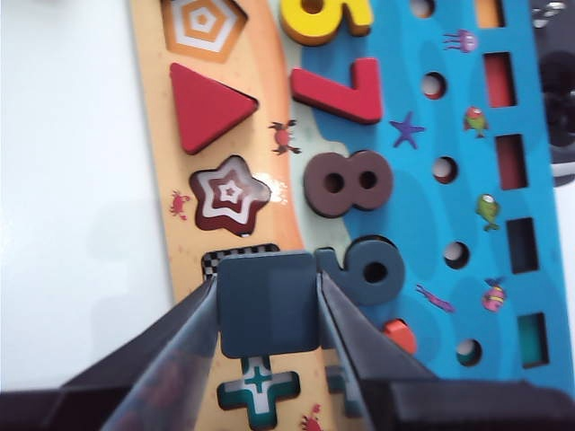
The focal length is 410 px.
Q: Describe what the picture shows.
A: A gripper holds a dark square block over a colourful wooden puzzle board with number and shape pieces and sea-creature pictures.
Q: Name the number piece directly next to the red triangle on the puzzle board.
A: The red number 7
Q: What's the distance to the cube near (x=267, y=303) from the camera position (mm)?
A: 115 millimeters
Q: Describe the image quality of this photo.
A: Slightly blurry and brightly lit
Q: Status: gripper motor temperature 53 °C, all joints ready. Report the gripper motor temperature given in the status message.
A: The gripper motor temperature is 53 °C.
